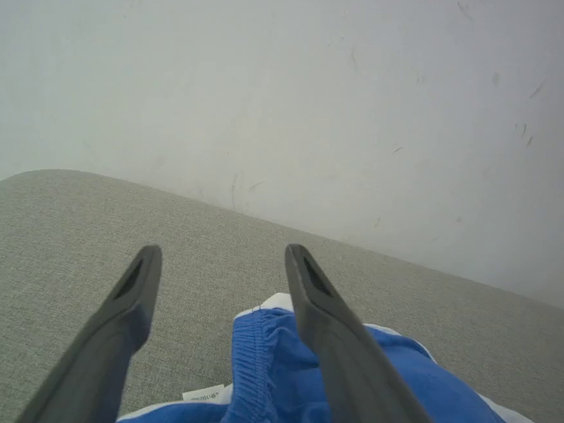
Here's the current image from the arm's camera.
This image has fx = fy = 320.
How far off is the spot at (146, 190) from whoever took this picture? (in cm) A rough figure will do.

42

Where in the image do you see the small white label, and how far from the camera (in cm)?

(205, 392), 19 cm

